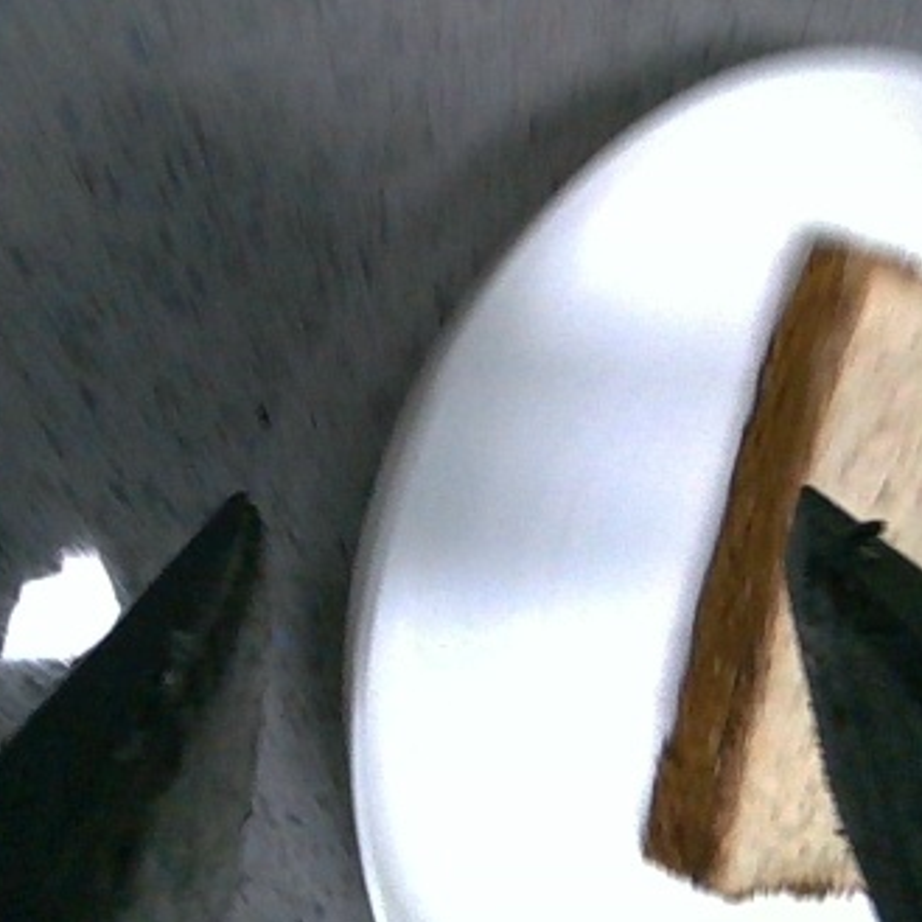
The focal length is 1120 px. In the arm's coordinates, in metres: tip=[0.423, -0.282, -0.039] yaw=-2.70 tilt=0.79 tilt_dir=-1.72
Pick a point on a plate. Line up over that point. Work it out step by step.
Plate: at (545, 452)
Where the gripper would land: (262, 497)
Offset right in the picture ~ 0.041 m
Offset up in the picture ~ 0.007 m
Picture right, in the arm's axes = (cos(yaw), sin(yaw)) = (cos(-2.70), sin(-2.70)) = (-0.904, -0.427)
Picture up, in the arm's axes = (-sin(yaw), cos(yaw)) = (0.427, -0.904)
Move = offset right * picture right + offset up * picture up = 0.041 * (-0.904, -0.427) + 0.007 * (0.427, -0.904) = (-0.034, -0.024) m
Target = tip + move = (0.423, -0.282) + (-0.034, -0.024) = (0.389, -0.306) m
Length of the move = sqrt((-0.034)**2 + (-0.024)**2) = 0.042 m
Lined up to begin with (within 0.02 m)? 0.042 >= 0.02, so no
